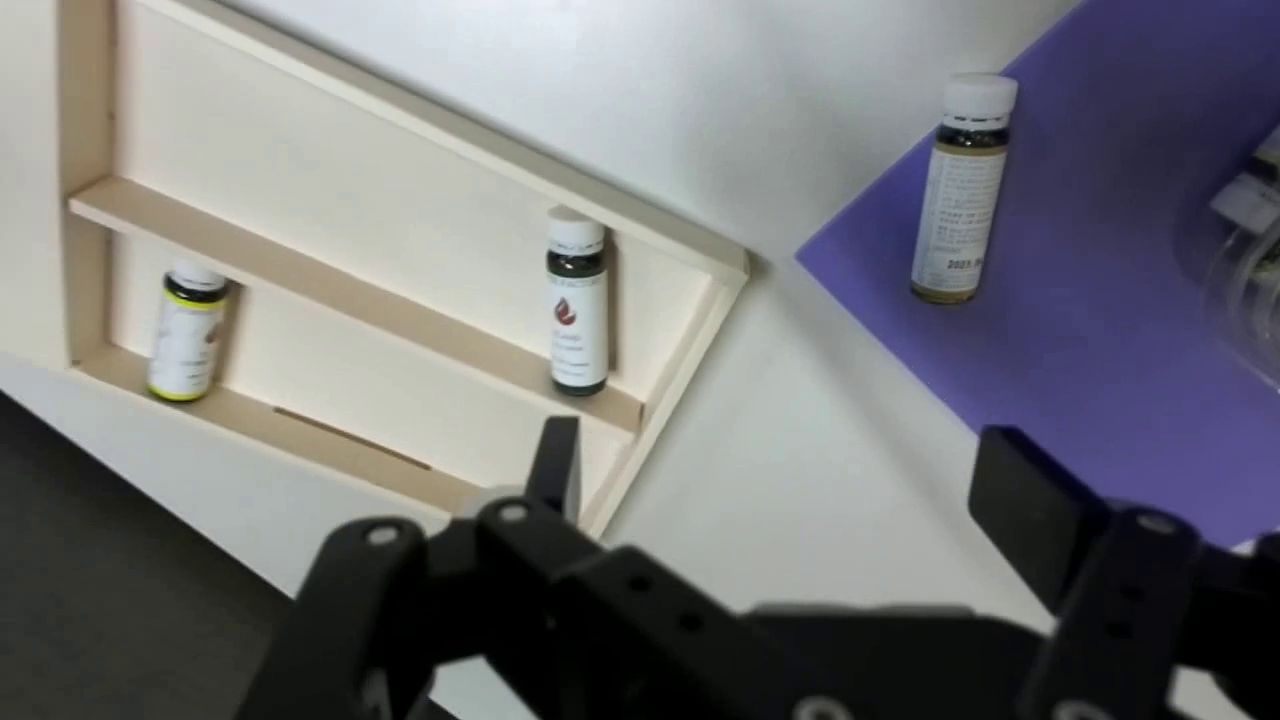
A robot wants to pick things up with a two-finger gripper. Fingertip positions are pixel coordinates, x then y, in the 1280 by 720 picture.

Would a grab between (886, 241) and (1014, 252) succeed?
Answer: Yes

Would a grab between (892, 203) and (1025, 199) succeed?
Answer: Yes

